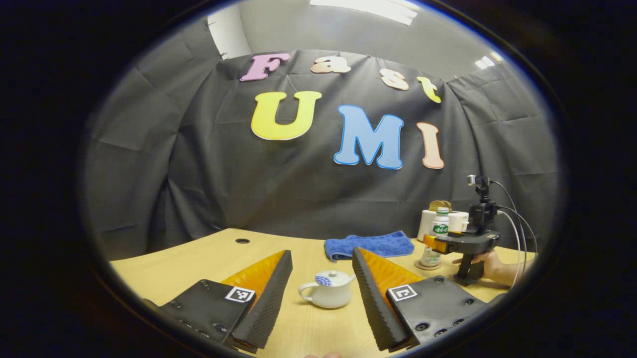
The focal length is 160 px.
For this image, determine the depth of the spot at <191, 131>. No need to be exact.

62 cm

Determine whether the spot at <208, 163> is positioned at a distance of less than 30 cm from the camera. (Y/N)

N

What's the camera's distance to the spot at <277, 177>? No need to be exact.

68 cm

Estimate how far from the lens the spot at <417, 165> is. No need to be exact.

70 cm

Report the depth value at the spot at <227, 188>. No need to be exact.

66 cm

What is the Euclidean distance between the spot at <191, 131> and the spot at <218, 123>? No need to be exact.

19 cm

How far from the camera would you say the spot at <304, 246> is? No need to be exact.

61 cm

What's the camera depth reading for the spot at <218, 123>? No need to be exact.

66 cm

